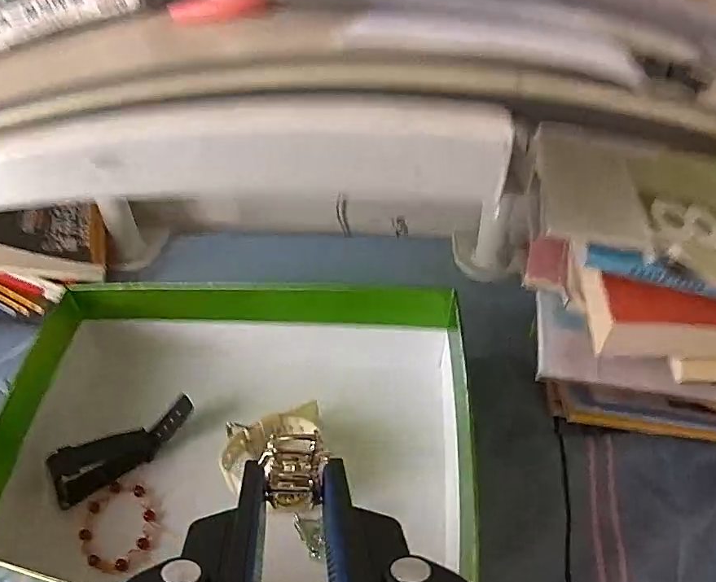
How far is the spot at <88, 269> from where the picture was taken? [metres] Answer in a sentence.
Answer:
Measured from the camera, the spot at <88, 269> is 0.387 metres away.
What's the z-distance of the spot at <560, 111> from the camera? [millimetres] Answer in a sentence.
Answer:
The spot at <560, 111> appears at a camera distance of 133 millimetres.
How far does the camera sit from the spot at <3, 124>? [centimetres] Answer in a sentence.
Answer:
In camera coordinates, the spot at <3, 124> has a depth of 14.5 centimetres.
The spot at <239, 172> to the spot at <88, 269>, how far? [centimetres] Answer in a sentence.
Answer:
The direct distance between the spot at <239, 172> and the spot at <88, 269> works out to 31.0 centimetres.
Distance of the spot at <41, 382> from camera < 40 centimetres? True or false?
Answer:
True.
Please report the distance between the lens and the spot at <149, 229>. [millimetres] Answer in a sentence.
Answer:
The spot at <149, 229> sits 476 millimetres from the camera.
